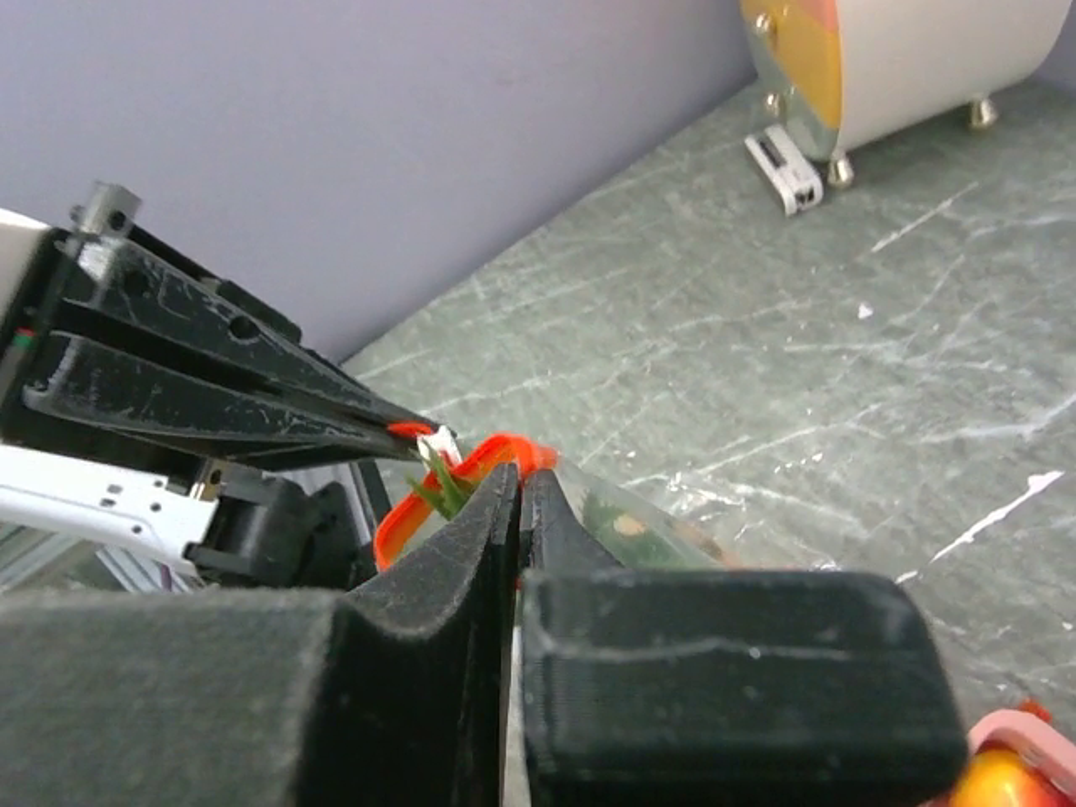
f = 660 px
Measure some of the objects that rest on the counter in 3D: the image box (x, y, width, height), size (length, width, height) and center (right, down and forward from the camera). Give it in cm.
1. white power strip: [745, 124, 79, 93]; [10.0, 3.9, 2.9]; [23.3, -21.8, 61.9] cm

